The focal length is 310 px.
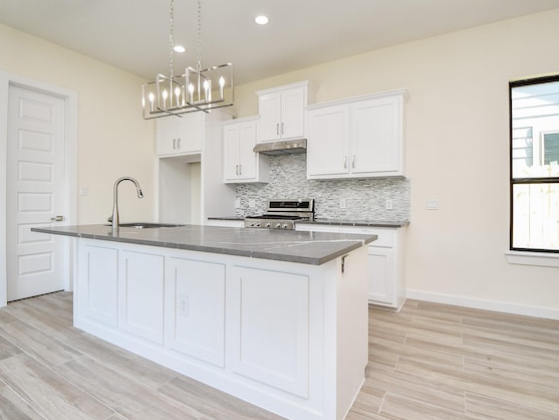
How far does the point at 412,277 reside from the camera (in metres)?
3.67

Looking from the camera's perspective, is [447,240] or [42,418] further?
[447,240]

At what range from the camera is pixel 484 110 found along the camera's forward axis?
3.33m

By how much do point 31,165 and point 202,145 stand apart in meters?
2.00

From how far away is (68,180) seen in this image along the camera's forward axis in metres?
3.70

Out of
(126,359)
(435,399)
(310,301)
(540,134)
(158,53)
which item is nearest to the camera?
(310,301)

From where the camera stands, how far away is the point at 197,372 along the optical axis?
1.88 metres

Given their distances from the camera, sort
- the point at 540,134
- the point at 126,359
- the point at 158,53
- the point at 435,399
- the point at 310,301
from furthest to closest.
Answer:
the point at 158,53 → the point at 540,134 → the point at 126,359 → the point at 435,399 → the point at 310,301

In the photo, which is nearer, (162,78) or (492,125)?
(162,78)

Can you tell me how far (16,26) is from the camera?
317cm

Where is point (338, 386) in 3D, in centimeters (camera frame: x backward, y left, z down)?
(-150, -28, 84)

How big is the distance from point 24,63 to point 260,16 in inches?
105

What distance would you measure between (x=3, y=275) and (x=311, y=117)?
3804 millimetres

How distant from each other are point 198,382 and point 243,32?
3342 mm

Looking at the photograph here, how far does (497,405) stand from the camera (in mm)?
1742

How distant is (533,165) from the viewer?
3226 millimetres

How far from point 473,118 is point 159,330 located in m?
3.61

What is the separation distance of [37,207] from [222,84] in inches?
114

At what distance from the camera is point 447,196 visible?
137 inches

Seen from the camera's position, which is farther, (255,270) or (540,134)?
(540,134)

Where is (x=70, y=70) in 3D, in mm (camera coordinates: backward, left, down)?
(-3710, 2587, -1721)

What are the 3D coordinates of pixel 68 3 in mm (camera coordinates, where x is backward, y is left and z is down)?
(-2815, 1985, -1941)

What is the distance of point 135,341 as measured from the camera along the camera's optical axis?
2190 millimetres
